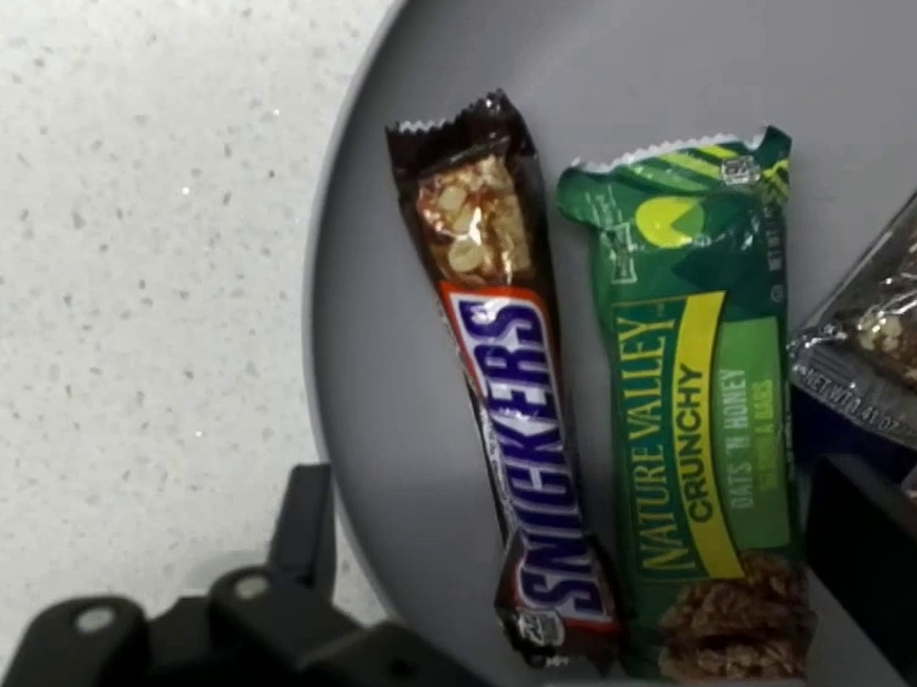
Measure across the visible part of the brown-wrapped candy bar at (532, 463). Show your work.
Actual size ≈ 12.7 cm
Edges: (454, 118), (576, 656)
Size in pixels = √((576 − 454)² + (656 − 118)²) = 552 px
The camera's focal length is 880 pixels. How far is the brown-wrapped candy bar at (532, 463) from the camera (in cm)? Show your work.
Depth = focal length × actual size / size in pixels = 880 × 12.7 / 552 = 20.2 cm
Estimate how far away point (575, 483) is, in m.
0.204
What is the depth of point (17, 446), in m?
0.230
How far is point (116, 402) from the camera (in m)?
0.227
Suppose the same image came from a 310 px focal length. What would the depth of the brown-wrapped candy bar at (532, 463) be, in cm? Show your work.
Depth = focal length × actual size / size in pixels = 310 × 12.7 / 552 = 7.1 cm
